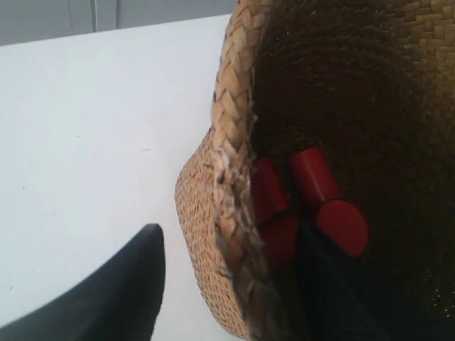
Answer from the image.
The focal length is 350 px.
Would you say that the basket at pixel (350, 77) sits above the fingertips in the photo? yes
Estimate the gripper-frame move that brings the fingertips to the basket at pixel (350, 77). right 9.4 centimeters, up 3.2 centimeters and forward 17.6 centimeters
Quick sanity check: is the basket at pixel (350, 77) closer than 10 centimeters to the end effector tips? no
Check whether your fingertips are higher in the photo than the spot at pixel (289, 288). yes
